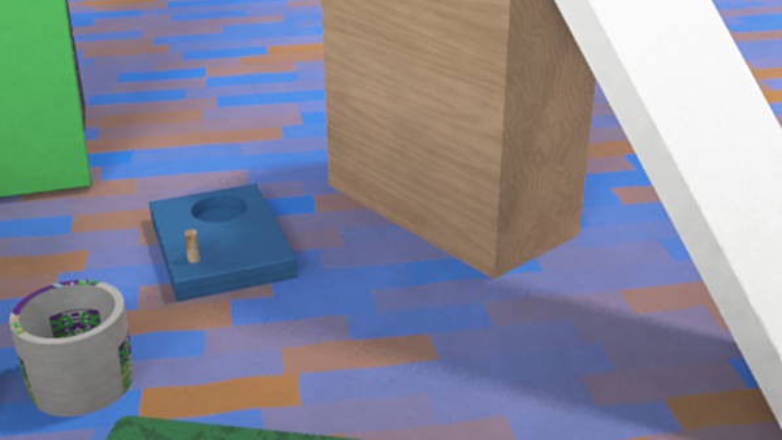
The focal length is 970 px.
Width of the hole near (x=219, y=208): 2.4 cm
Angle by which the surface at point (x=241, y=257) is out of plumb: 90 degrees
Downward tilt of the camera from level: 30 degrees
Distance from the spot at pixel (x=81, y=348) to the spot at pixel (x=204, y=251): 8.9 cm
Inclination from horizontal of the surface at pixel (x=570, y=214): 90 degrees
